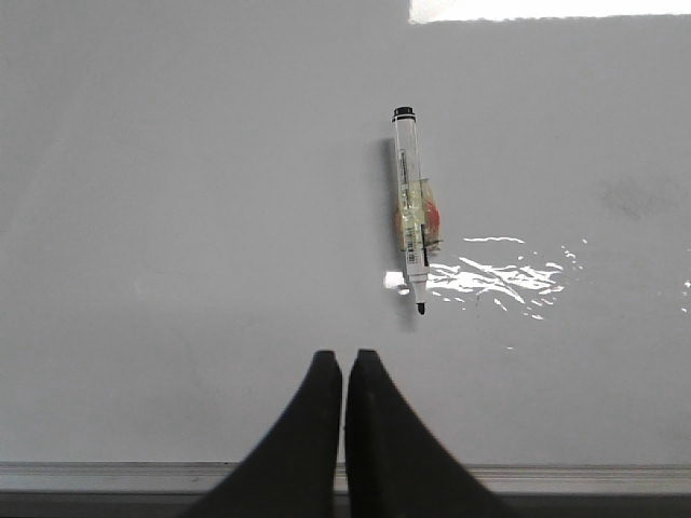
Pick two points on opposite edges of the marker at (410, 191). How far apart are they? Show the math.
Actual span ≈ 13.7 cm
Endpoints: (404, 107), (419, 312)
Span in pixels = √((419 - 404)² + (312 - 107)²) = 206 px
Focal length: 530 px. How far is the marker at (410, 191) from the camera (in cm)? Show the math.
Depth = focal length × actual span / span in pixels = 530 × 13.7 / 206 = 35.2 cm
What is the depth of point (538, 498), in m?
0.348
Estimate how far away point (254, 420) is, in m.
0.357
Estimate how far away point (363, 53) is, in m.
0.389
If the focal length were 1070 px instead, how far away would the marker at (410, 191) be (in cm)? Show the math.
Depth = focal length × actual span / span in pixels = 1070 × 13.7 / 206 = 71.2 cm
